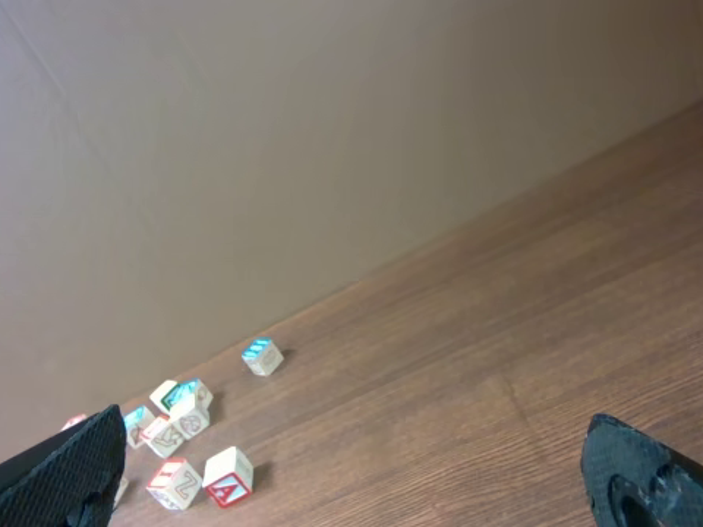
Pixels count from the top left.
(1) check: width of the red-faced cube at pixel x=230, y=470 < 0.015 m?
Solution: Nope.
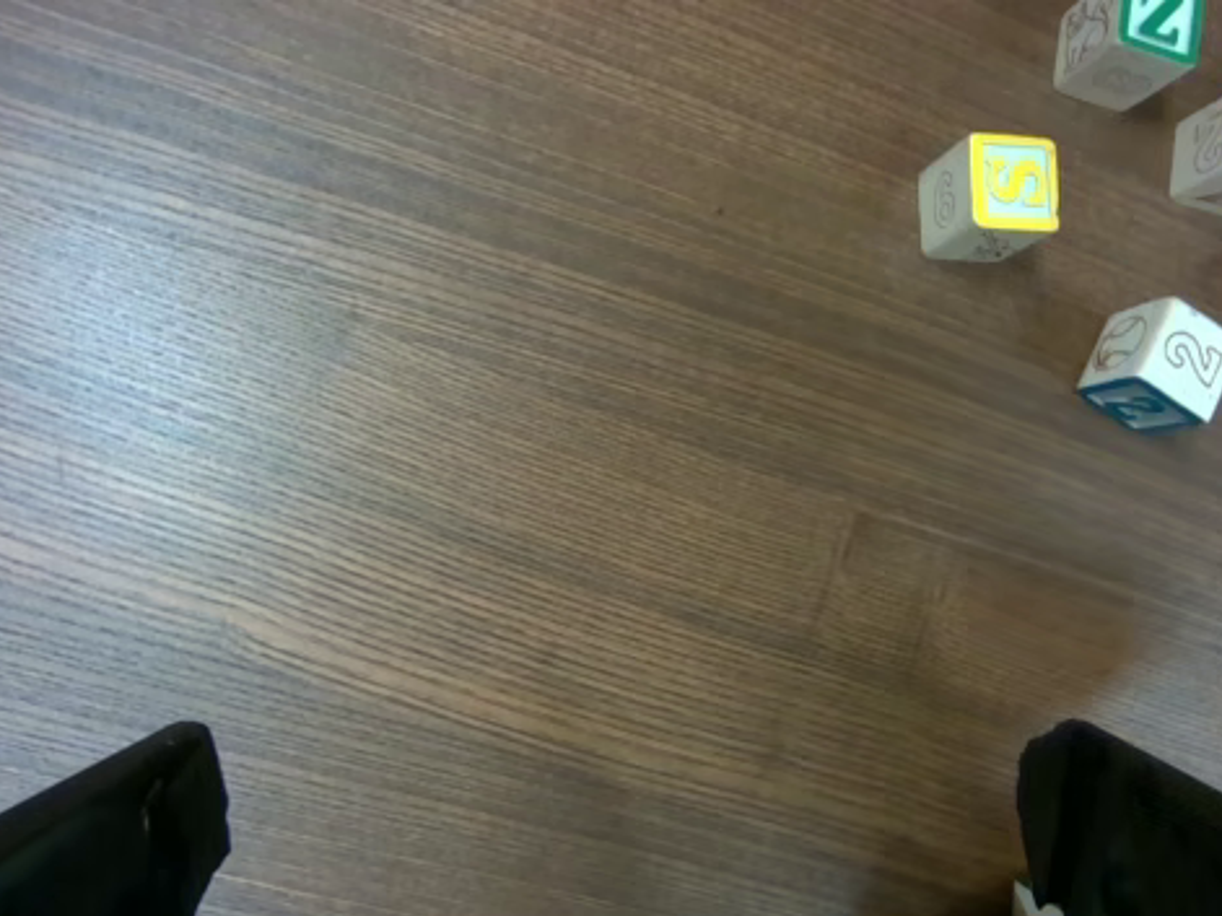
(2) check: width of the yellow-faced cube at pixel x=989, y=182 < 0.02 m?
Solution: Nope.
